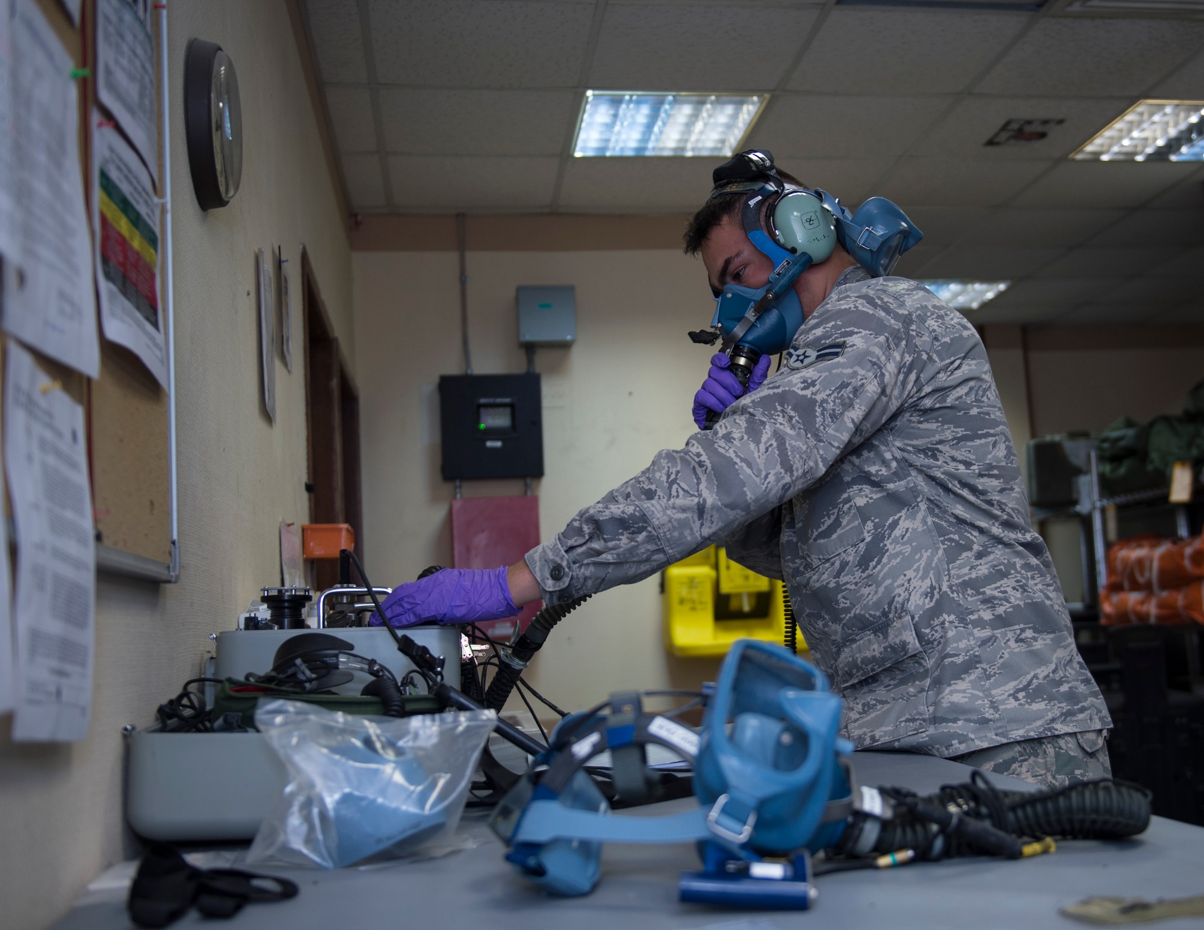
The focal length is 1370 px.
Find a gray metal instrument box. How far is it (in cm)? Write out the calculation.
Location: (243, 760)
Opposite edges: (130, 825), (455, 628)
Apparent size = √((455 − 130)² + (825 − 628)²) = 380 px
Actual size ≈ 44.2 cm
Distance = focal length × actual size / apparent size = 1370 × 44.2 / 380 = 159.4 cm
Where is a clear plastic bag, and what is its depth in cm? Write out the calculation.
Location: (365, 782)
Opposite edges: (259, 827), (478, 753)
Apparent size = √((478 − 259)² + (827 − 753)²) = 231 px
Actual size ≈ 25.3 cm
Distance = focal length × actual size / apparent size = 1370 × 25.3 / 231 = 150.0 cm
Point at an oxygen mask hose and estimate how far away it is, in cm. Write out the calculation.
Location: (999, 817)
Opposite edges: (845, 831), (1148, 807)
Apparent size = √((1148 − 845)² + (831 − 807)²) = 304 px
Actual size ≈ 32.6 cm
Distance = focal length × actual size / apparent size = 1370 × 32.6 / 304 = 146.9 cm
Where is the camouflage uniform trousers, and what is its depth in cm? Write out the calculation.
Location: (1046, 759)
Opposite edges: (952, 760), (1106, 756)
Apparent size = √((1106 − 952)² + (760 − 756)²) = 154 px
Actual size ≈ 22.8 cm
Distance = focal length × actual size / apparent size = 1370 × 22.8 / 154 = 202.8 cm
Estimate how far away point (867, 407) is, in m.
2.056
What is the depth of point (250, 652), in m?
1.861
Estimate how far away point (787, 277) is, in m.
2.568
